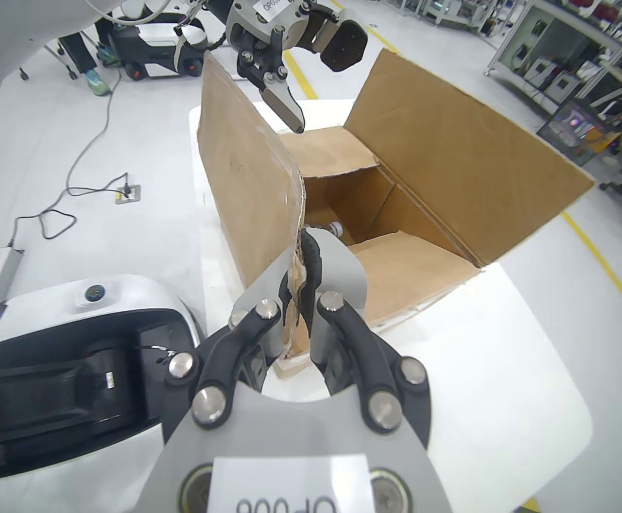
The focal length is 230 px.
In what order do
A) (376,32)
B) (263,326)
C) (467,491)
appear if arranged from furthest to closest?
(376,32), (467,491), (263,326)

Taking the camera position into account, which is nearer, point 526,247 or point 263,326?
point 263,326

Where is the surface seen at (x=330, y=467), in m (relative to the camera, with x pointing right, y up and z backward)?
(0.006, -0.046, -0.047)

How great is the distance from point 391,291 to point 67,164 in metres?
1.776

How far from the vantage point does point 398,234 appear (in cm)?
33.7

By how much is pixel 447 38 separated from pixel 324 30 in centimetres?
464.9

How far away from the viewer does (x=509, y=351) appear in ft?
1.258

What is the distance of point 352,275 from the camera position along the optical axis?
0.321 ft

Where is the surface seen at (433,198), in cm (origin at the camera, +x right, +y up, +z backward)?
(17.2, 6.5, -30.1)

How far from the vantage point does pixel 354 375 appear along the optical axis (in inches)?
2.65

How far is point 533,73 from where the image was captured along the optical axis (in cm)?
219.3

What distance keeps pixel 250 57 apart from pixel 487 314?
0.533 meters

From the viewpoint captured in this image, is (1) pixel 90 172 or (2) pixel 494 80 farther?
(2) pixel 494 80

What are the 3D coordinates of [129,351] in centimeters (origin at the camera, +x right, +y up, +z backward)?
(-48.0, -28.7, -62.8)

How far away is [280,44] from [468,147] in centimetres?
23.2

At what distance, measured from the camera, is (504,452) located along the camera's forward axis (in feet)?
1.004

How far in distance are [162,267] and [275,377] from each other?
87.3 cm

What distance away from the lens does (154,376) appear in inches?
23.99

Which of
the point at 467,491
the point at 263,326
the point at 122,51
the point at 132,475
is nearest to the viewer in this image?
the point at 263,326

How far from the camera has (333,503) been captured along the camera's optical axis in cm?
4.2

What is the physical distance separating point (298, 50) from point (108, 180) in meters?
2.248

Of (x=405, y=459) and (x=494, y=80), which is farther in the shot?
(x=494, y=80)

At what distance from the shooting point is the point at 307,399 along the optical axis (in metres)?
0.324
